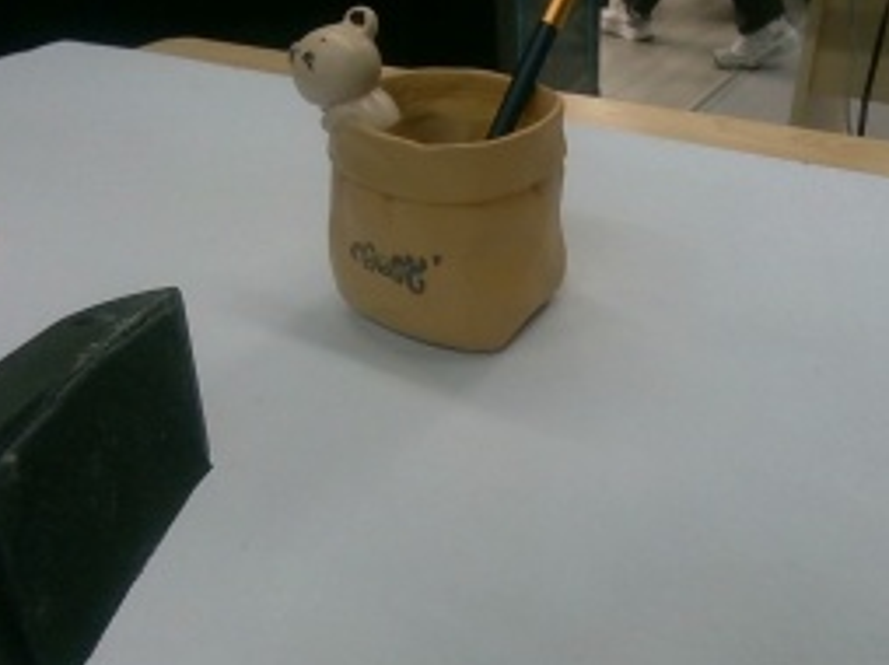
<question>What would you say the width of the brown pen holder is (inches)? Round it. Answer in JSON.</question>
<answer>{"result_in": 3}</answer>
